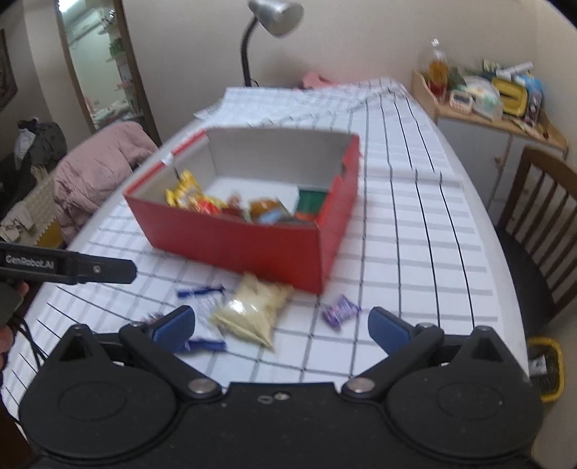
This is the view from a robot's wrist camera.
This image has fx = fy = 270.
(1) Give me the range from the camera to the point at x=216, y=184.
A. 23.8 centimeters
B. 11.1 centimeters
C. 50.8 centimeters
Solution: C.
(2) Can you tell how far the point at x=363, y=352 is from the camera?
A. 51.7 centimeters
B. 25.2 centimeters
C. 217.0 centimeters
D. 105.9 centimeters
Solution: B.
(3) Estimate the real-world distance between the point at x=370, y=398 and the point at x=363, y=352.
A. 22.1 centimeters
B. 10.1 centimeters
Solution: A.
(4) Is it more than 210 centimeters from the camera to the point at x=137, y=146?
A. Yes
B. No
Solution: B.
